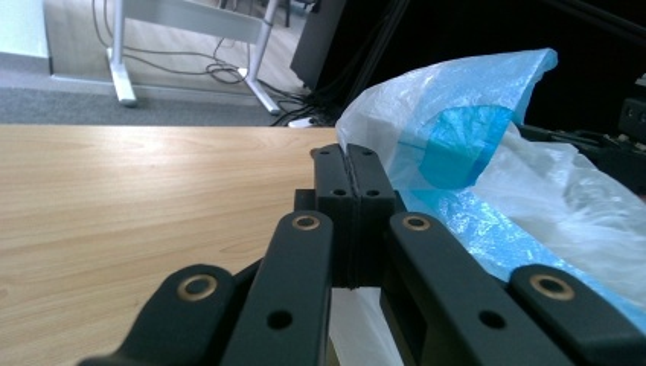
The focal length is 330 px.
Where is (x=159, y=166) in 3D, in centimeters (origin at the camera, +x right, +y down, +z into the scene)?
(-18.5, -1.8, 37.3)

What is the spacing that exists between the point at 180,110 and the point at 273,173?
4.313 feet

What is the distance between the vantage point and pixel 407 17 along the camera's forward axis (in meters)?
1.414

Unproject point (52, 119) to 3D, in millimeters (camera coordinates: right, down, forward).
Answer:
(-995, -233, 1206)

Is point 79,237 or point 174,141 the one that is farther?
point 174,141

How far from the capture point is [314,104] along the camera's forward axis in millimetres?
2053

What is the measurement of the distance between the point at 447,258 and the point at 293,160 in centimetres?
43.6

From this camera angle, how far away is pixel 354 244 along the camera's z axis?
0.090 metres

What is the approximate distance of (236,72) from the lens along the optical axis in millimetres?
2086

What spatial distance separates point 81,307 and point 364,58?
1.651 meters

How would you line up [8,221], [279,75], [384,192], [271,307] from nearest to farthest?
[271,307] < [384,192] < [8,221] < [279,75]

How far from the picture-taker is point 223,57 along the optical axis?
218.8 cm

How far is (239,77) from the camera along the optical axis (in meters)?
2.065

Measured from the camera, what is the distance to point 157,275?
0.279m

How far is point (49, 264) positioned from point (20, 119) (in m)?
1.271

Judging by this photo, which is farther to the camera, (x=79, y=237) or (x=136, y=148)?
(x=136, y=148)

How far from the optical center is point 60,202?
293mm

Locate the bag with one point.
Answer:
(471, 153)
